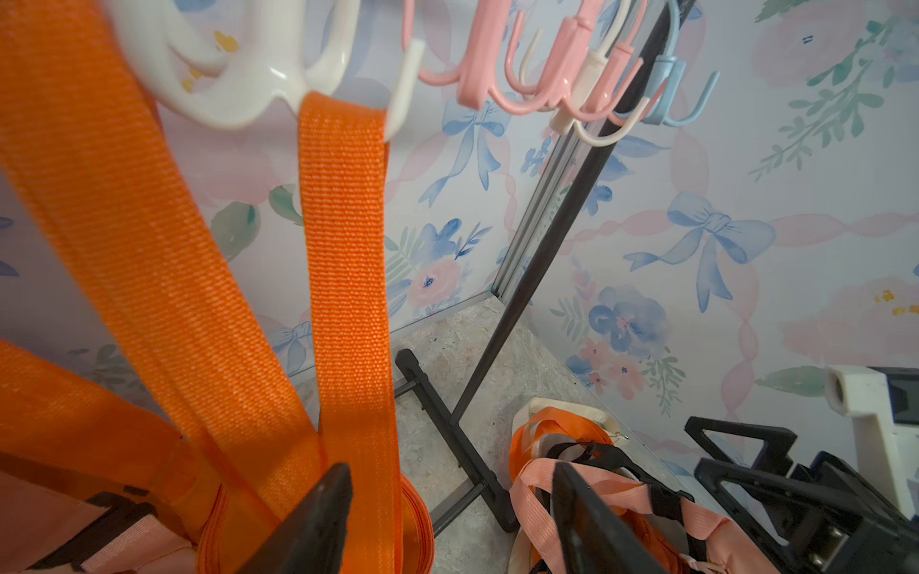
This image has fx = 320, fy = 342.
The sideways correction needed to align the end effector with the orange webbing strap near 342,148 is 3 centimeters left.
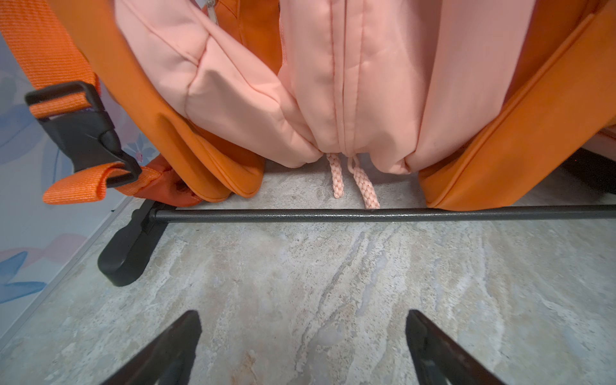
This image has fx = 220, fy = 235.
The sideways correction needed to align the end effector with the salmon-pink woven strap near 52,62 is 16 centimeters left.
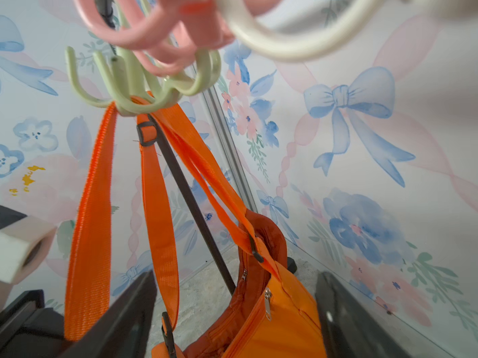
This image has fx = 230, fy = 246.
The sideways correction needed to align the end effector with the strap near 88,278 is 11 centimeters left.
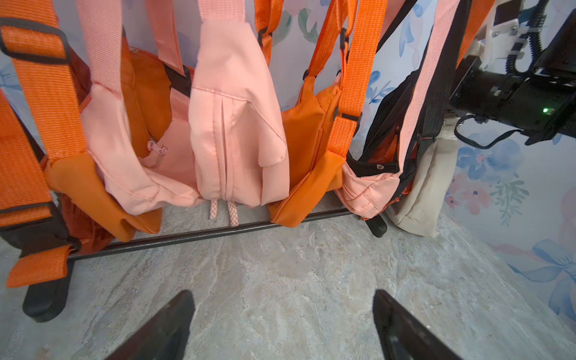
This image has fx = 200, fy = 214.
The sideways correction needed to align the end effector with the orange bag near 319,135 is 4 centimeters right.
